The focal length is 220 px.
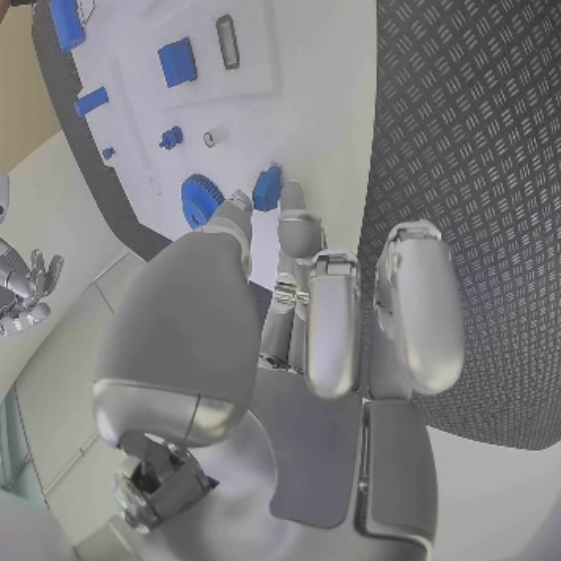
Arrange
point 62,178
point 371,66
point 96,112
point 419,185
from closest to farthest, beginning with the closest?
point 371,66 → point 419,185 → point 96,112 → point 62,178

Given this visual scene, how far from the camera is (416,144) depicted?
8.9cm

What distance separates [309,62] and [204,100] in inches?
3.00

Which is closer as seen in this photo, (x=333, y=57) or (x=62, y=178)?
(x=333, y=57)

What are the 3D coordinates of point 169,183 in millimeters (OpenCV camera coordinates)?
(-128, -89, 213)

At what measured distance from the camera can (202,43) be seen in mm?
87

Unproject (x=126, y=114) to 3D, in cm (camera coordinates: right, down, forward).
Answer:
(-16.0, -13.9, 15.7)

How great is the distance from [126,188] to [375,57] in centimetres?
37.7

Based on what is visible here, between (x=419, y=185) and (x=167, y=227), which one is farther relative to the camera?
(x=167, y=227)

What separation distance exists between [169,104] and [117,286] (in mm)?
1686

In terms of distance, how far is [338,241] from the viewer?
15.5 cm

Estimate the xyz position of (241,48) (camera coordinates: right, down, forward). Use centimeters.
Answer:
(-1.7, -9.7, 8.3)

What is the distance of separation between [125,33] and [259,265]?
0.223 metres

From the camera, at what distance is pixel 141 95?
0.139 metres

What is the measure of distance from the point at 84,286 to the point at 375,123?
1922mm

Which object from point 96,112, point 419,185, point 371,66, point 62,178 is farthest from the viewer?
point 62,178

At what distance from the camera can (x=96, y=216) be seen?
115.5 cm

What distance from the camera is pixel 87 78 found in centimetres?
15.4

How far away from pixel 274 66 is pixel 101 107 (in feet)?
0.786

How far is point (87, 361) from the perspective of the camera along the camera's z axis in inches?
38.13

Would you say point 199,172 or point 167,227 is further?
point 167,227

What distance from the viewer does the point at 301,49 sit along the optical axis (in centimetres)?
7.9

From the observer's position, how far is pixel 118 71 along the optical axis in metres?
0.127
